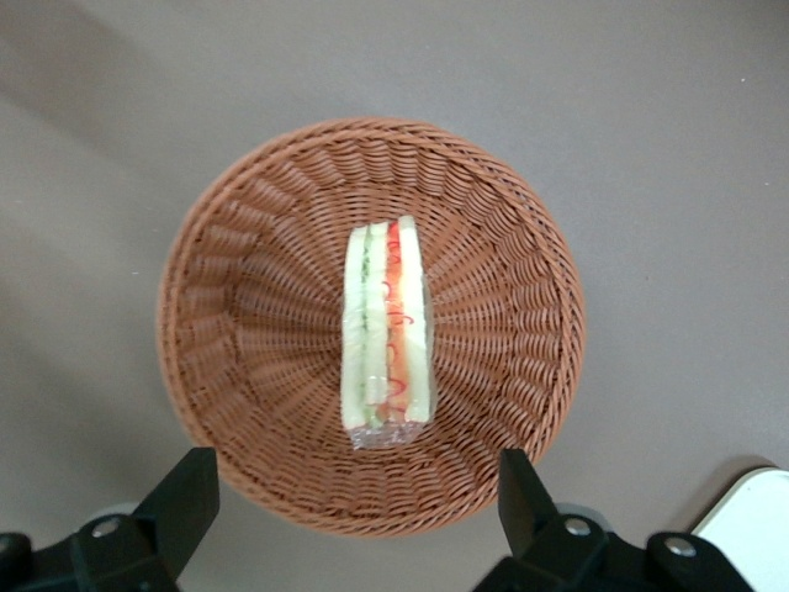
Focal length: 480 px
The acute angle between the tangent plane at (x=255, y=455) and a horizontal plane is 54°.
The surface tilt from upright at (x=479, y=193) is 26°.
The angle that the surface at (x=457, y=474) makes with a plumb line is 31°.
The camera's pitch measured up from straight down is 7°.
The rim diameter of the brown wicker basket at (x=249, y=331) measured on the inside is 27.5 cm.
